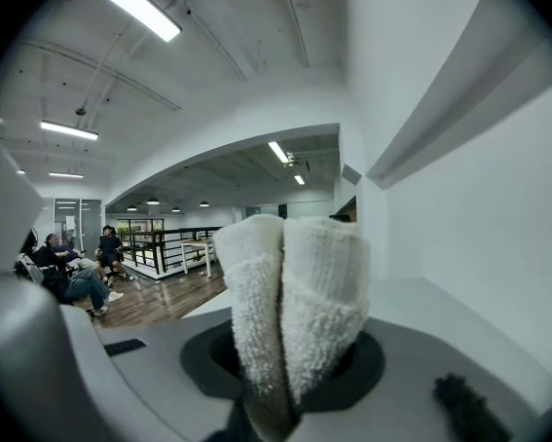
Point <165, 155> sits 2.42 meters from the camera.
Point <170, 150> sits 2.35 meters from the camera.
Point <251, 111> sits 1.76 meters from the camera.
